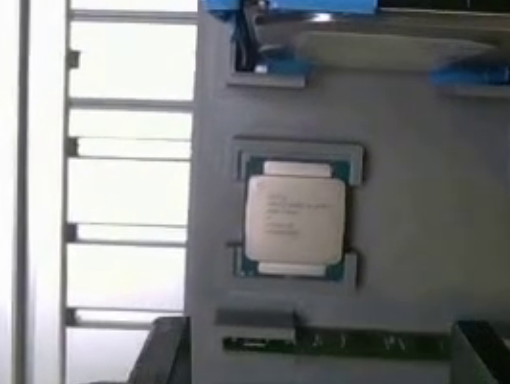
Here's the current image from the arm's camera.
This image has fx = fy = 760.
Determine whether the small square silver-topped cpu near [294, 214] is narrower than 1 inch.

no

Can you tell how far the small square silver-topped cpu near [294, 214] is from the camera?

32.4 centimetres

